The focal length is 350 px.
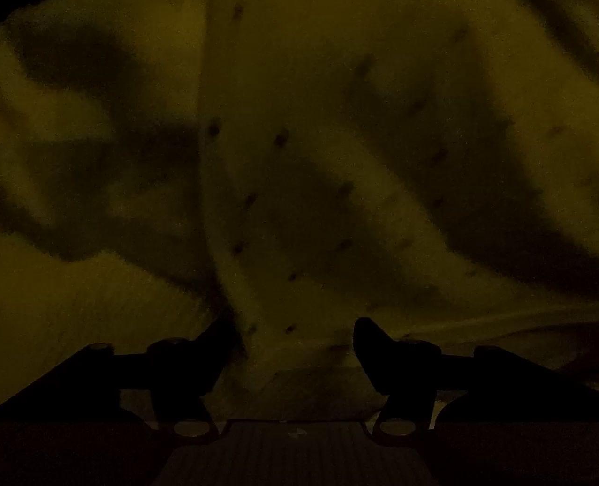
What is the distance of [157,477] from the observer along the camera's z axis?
0.04 metres

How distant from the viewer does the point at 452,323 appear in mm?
156

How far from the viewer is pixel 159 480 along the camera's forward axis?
0.04 m

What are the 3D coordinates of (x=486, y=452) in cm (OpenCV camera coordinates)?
(3.5, 3.9, 4.9)

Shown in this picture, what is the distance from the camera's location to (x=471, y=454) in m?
0.05

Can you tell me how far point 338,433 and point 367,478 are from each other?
0.045ft

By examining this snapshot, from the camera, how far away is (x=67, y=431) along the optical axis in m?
0.05

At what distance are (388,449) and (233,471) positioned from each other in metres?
0.03

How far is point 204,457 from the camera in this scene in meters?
0.05

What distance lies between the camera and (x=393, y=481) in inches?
1.81

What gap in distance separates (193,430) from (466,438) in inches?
2.07

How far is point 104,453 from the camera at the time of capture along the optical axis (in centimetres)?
4.7

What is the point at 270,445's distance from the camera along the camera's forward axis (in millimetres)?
56

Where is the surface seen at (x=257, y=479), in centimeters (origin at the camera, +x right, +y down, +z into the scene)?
(-0.7, 3.9, 4.7)

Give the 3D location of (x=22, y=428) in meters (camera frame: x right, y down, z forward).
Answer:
(-0.057, 0.039, 0.047)
